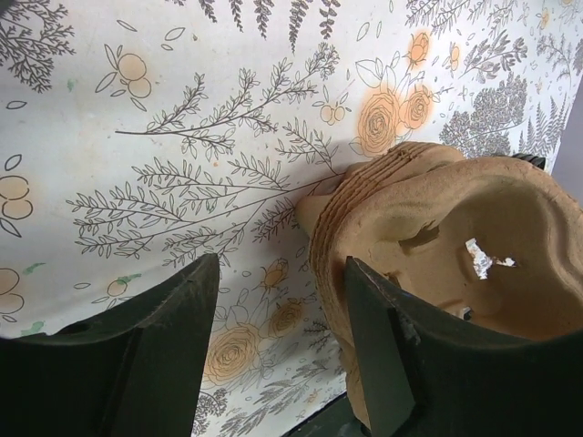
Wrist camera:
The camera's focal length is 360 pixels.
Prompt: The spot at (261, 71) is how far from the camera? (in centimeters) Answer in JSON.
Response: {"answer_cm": 16.9}

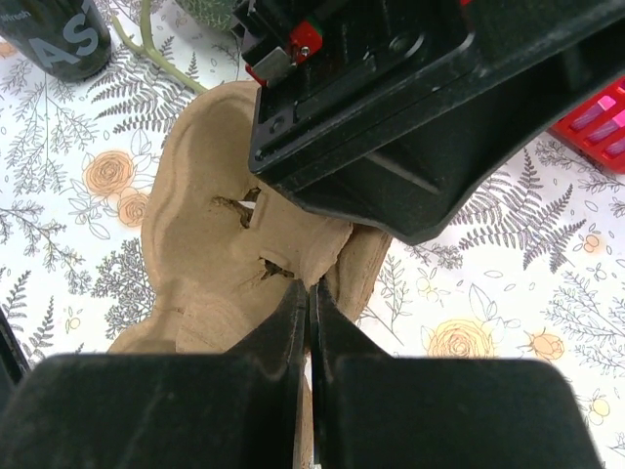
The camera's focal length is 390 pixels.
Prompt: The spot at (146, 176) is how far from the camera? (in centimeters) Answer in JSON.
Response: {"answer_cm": 29.9}

